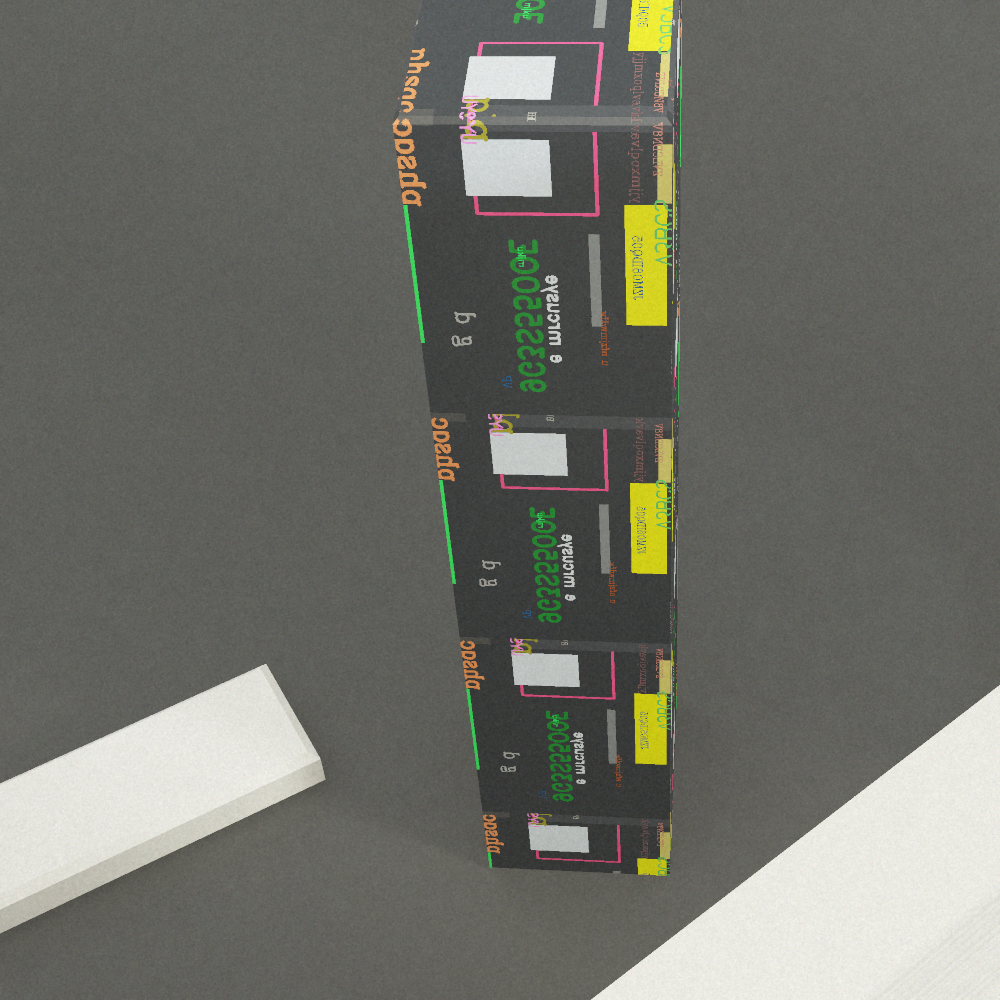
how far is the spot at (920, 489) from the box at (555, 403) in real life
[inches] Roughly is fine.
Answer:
About 8 in
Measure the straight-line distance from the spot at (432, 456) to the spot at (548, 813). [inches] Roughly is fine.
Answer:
About 5 in
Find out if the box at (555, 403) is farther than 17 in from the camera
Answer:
No
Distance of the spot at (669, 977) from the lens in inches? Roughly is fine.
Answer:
About 6 in
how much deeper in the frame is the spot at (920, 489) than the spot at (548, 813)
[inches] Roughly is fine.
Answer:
About 3 in
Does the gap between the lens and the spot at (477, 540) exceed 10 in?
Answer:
Yes
